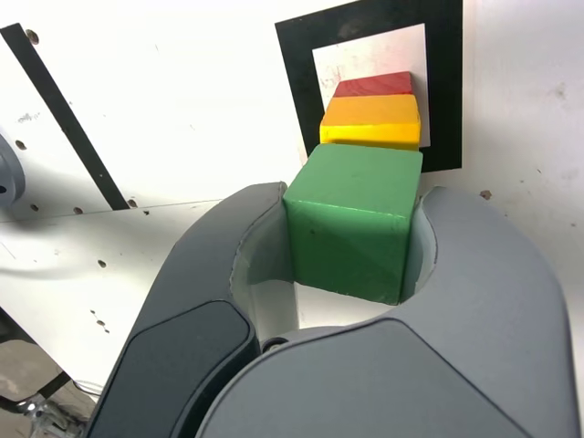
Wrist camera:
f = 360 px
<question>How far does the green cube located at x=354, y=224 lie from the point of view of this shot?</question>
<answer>The camera is 10.4 cm from the green cube located at x=354, y=224.</answer>
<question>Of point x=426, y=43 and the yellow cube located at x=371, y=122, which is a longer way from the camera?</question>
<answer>Point x=426, y=43 is deeper.</answer>
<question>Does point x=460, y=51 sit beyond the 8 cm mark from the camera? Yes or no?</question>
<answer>yes</answer>
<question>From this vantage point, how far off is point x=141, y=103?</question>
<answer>Around 25.0 cm.</answer>
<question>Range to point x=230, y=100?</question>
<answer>23.4 cm from the camera.</answer>
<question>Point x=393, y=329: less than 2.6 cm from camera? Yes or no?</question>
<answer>no</answer>
